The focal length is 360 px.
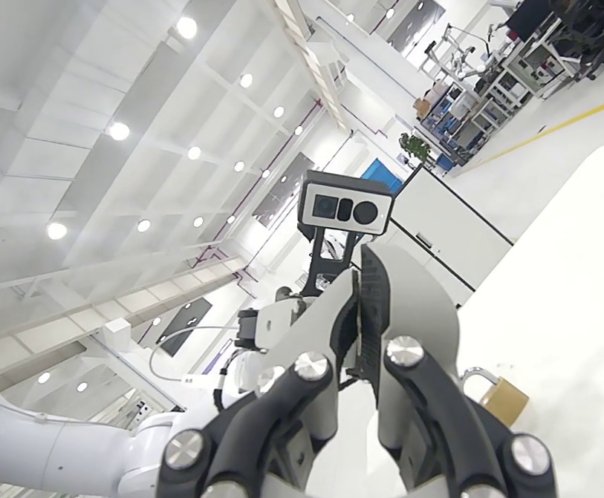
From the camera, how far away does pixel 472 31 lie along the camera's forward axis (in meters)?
5.83

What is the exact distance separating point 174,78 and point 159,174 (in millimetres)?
1412

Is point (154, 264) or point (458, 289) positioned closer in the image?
point (458, 289)

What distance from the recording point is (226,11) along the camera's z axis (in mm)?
4957

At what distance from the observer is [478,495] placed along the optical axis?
0.188 feet

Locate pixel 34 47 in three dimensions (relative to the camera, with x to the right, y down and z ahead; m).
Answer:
(-2.360, -1.784, 3.311)

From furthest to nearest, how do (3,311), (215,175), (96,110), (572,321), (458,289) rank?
(215,175)
(3,311)
(96,110)
(458,289)
(572,321)

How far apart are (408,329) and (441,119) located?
657.8 cm

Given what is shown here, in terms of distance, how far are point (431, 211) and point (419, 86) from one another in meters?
4.76

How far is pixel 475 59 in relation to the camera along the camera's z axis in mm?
5604

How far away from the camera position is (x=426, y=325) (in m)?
0.10

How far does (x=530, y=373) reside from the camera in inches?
13.37

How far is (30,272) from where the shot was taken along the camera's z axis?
15.621ft

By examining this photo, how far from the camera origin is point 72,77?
3390mm

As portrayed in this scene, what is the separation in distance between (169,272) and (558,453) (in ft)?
23.61

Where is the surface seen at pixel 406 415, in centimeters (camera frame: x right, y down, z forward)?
(2.6, 4.2, 8.5)

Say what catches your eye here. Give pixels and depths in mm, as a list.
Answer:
- brass padlock [502, 399]: 317 mm

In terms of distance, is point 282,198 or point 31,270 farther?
point 282,198
